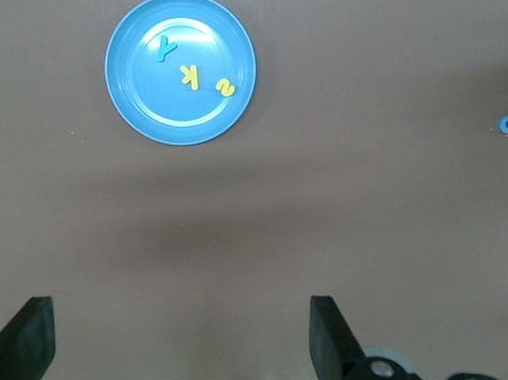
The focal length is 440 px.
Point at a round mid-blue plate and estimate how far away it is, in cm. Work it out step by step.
Location: (181, 72)
Edges: (105, 69), (255, 69)
Span in the image = 255 - 105 = 150 px
Real span ~ 19.7 cm
Depth = focal length * real span / span in the image = 440 * 19.7 / 150 = 57.8 cm
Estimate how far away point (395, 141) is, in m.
0.605
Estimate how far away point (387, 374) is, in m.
0.101
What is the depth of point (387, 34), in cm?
58.1
